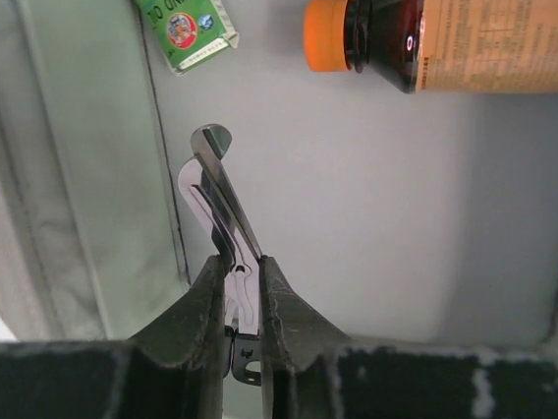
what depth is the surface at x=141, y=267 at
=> That's 9.0 inches.
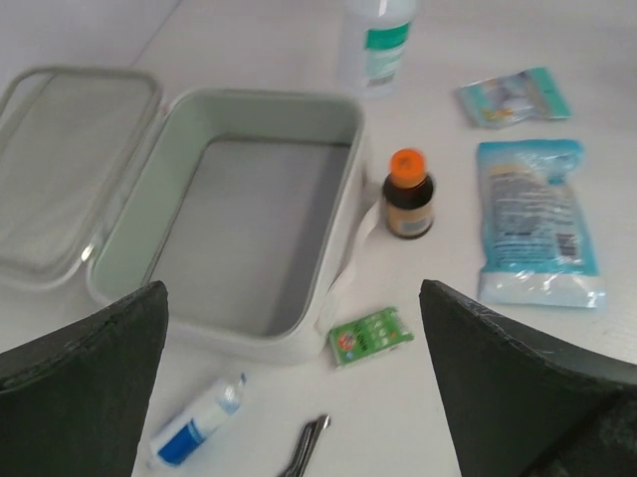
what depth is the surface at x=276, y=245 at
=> That's 17.6 inches.
